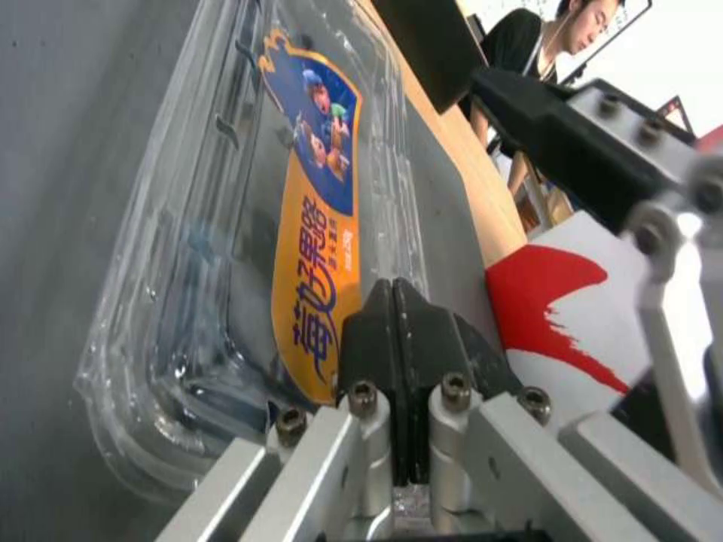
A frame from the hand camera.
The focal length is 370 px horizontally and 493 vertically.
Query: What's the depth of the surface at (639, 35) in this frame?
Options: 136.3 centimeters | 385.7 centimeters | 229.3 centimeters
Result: 229.3 centimeters
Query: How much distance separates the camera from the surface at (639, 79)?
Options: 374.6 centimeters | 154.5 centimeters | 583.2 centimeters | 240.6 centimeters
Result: 240.6 centimeters
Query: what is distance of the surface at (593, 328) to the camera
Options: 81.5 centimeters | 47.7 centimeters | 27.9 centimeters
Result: 27.9 centimeters
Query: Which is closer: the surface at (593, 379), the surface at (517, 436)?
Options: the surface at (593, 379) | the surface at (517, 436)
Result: the surface at (517, 436)
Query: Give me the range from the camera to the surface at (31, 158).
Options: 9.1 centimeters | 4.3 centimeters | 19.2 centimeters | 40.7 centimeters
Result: 9.1 centimeters
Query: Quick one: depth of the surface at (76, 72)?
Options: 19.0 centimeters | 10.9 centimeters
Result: 10.9 centimeters
